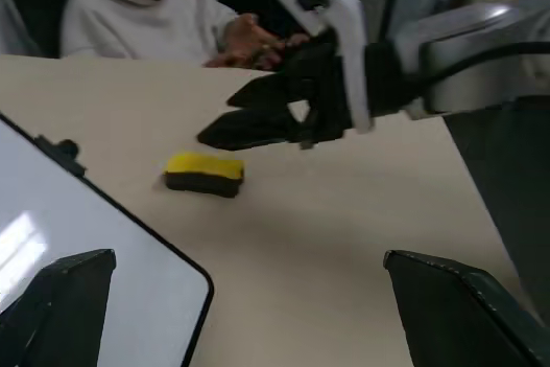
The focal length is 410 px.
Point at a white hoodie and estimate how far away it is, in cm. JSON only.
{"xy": [112, 20], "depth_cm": 80.9}
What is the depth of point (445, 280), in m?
0.08
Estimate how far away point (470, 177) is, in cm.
38.8
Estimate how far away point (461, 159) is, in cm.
41.1
